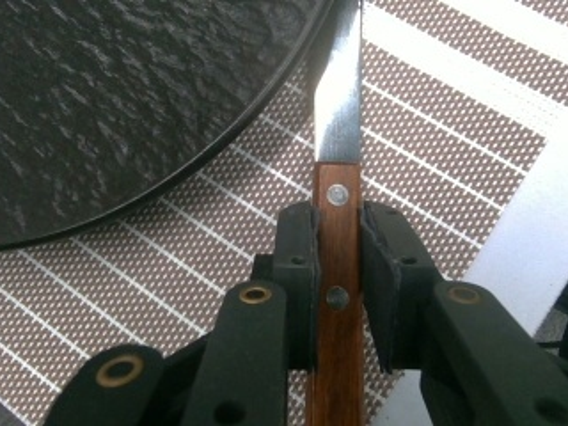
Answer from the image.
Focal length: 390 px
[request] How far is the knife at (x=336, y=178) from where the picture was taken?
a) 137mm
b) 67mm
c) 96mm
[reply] c
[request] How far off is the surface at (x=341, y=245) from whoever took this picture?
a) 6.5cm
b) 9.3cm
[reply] b
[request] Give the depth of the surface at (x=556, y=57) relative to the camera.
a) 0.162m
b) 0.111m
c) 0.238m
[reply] b
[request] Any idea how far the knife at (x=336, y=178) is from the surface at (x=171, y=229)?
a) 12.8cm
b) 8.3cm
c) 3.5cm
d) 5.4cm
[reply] d
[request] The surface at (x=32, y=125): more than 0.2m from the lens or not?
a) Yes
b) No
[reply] b
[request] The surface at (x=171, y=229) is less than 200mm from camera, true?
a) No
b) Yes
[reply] b
